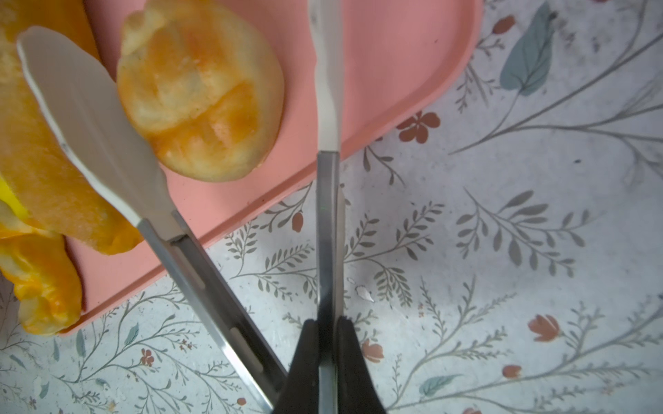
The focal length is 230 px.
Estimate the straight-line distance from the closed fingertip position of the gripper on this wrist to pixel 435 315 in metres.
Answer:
0.06

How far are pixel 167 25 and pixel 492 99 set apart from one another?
13.9cm

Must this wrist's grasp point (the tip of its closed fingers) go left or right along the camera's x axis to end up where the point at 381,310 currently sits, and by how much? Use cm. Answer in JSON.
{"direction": "right", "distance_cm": 2.9}

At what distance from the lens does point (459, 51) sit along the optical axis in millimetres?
94

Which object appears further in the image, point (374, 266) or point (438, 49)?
point (374, 266)

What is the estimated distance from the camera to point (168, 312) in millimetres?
177

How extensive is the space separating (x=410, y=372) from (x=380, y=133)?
0.12 metres

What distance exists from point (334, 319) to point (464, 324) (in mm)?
75

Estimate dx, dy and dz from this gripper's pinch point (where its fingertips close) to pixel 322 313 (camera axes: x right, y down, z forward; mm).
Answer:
(-1, -14, -13)

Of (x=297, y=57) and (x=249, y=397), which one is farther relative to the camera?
(x=249, y=397)

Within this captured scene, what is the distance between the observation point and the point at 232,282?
155 millimetres

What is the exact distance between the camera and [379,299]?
12.6 cm

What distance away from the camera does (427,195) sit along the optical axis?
0.11 metres

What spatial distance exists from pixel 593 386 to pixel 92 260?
329mm

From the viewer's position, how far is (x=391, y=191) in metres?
0.12

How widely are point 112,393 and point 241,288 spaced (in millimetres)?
186

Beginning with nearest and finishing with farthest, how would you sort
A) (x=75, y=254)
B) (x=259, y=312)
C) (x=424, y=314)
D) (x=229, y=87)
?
1. (x=229, y=87)
2. (x=424, y=314)
3. (x=259, y=312)
4. (x=75, y=254)

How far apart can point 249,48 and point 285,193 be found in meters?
0.06

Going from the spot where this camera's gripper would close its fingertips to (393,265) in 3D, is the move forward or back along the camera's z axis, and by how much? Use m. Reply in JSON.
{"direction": "forward", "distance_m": 0.027}

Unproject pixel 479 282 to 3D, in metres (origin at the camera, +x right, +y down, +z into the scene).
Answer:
(0.072, 0.036, 0.110)

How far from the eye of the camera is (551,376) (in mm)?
105

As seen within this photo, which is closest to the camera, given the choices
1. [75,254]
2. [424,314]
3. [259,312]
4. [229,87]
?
[229,87]

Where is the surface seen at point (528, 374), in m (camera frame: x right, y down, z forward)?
(0.093, 0.076, 0.108)

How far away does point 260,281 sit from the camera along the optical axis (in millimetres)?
148

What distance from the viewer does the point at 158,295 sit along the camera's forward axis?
17.8 cm

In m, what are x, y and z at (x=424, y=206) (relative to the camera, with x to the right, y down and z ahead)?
(0.047, 0.002, 0.114)
